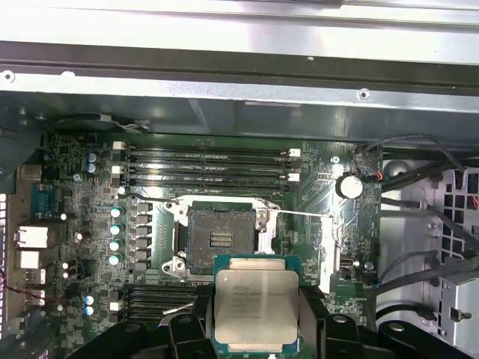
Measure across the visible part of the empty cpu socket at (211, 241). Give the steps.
Actual span ≈ 5.8 cm
Edges: (188, 241), (254, 242)
Span in the image = √((254 − 188)² + (242 − 241)²) = 66 px
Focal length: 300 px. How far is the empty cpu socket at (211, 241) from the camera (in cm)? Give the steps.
Distance = focal length × actual span / span in the image = 300 × 5.8 / 66 = 26.4 cm
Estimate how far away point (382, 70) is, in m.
0.116
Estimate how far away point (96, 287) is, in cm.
26.3
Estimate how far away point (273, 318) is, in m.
0.145
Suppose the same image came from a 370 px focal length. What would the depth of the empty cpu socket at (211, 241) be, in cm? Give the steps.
Distance = focal length × actual span / span in the image = 370 × 5.8 / 66 = 32.5 cm
